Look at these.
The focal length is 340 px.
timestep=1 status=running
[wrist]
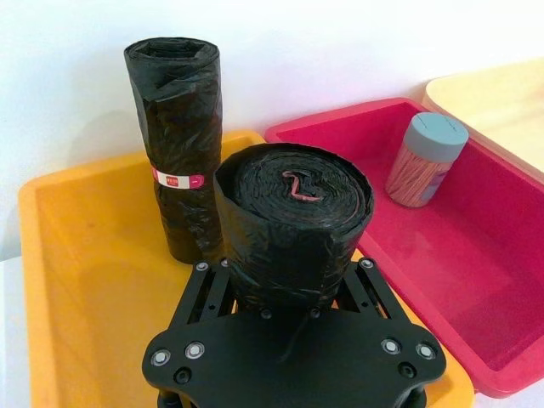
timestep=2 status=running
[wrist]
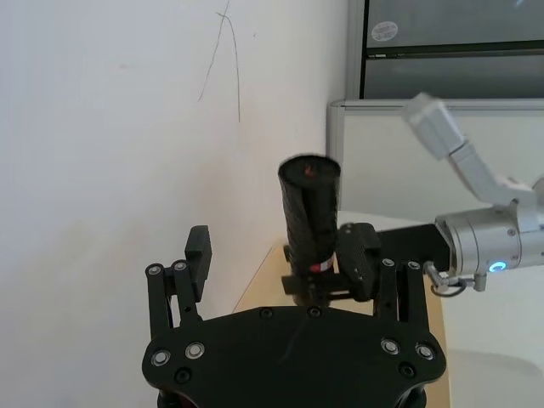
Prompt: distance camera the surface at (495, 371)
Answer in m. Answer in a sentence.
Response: From where the picture was taken, the surface at (495, 371) is about 0.446 metres away.

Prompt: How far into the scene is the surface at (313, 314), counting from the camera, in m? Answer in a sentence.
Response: From the look of it, the surface at (313, 314) is 0.124 metres from the camera.

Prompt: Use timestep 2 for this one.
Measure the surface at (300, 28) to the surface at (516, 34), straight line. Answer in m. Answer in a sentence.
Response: The segment joining the surface at (300, 28) and the surface at (516, 34) has a length of 0.779 metres.

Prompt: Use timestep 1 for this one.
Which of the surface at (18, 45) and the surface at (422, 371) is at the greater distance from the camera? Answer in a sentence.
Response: Depth comparison of the surface at (18, 45) and the surface at (422, 371): the farther is the surface at (18, 45).

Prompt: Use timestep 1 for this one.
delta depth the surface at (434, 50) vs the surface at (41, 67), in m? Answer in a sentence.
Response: The surface at (434, 50) sits deeper in the scene than the surface at (41, 67), by 0.153 metres.

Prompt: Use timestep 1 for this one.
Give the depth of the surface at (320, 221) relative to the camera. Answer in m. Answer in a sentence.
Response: From the look of it, the surface at (320, 221) is 0.100 metres from the camera.

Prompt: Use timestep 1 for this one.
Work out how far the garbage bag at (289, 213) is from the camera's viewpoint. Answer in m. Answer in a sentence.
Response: From where the picture was taken, the garbage bag at (289, 213) is about 0.103 metres away.

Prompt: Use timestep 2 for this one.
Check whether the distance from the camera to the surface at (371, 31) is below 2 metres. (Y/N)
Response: Y

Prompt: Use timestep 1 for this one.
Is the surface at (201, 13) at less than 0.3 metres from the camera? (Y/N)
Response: Y

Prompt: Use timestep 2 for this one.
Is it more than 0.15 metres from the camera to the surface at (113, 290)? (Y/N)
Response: Y

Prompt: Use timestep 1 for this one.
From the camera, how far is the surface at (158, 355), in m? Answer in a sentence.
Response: From where the picture was taken, the surface at (158, 355) is about 0.100 metres away.

